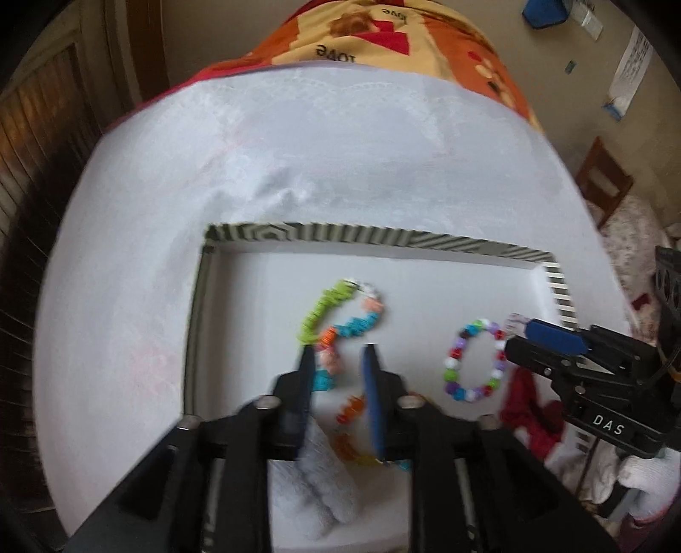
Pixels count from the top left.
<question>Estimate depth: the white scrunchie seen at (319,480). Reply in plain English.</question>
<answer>The depth at the white scrunchie seen at (319,480) is 4.2 in.</answer>
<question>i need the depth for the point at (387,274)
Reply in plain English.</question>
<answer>As far as I can tell, the point at (387,274) is 8.1 in from the camera.</answer>
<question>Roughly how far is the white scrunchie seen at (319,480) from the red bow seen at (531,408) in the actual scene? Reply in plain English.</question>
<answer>Straight-line distance, the white scrunchie seen at (319,480) to the red bow seen at (531,408): 7.1 in.</answer>
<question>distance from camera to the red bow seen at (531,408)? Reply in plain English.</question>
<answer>Seen from the camera, the red bow seen at (531,408) lies at a depth of 6.2 in.</answer>
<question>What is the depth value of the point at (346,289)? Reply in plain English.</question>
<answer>The z-distance from the camera to the point at (346,289) is 7.4 in.</answer>
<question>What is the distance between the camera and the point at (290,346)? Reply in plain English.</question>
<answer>In camera coordinates, the point at (290,346) has a depth of 6.7 in.</answer>
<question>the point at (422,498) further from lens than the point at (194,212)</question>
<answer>No.</answer>
